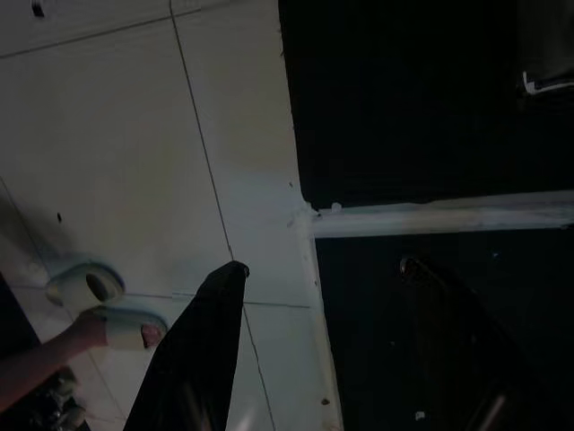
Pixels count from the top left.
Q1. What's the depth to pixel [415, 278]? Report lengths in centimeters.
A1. 10 cm

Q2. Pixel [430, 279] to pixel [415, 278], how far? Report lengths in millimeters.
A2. 8 mm

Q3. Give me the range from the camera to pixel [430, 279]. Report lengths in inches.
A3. 4 in

